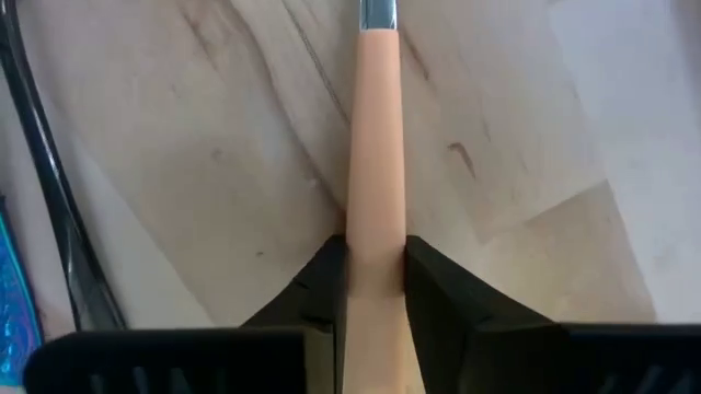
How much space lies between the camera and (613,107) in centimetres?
10.2

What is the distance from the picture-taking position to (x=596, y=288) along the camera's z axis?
0.380 feet

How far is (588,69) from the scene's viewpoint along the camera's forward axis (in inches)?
3.89

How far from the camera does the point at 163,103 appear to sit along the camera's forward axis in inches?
3.79

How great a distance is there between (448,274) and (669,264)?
90 mm

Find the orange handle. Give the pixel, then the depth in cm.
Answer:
(374,142), 9.5 cm

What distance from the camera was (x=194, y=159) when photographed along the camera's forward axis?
0.100 metres

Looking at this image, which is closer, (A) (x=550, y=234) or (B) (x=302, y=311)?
(B) (x=302, y=311)

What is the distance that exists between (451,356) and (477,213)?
51mm

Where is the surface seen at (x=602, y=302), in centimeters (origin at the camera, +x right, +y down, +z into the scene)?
(8.4, 3.5, 11.7)

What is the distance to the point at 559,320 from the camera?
118 millimetres

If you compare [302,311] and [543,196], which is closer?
[302,311]

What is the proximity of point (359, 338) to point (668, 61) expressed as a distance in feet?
0.385

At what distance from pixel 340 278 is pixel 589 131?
0.278 ft

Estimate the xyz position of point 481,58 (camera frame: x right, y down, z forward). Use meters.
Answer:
(0.036, -0.038, 0.097)

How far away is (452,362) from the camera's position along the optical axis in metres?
0.067

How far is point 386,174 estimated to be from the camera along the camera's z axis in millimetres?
96
